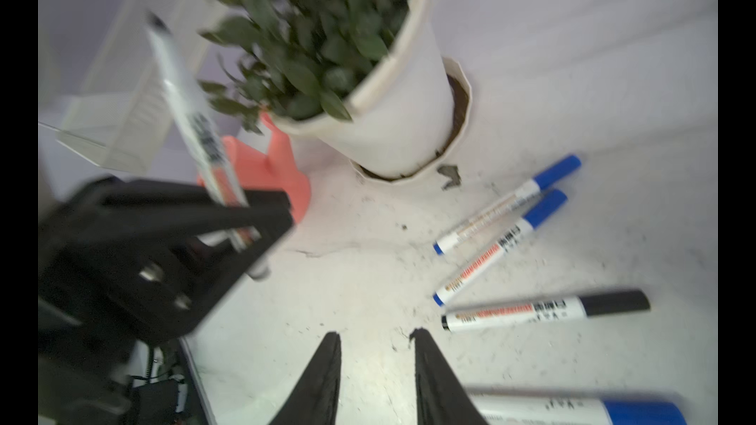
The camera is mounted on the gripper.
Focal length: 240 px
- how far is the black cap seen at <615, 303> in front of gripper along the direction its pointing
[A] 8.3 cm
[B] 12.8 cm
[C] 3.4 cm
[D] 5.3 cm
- D
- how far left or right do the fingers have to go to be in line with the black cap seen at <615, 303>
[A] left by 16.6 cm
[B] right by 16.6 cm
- B
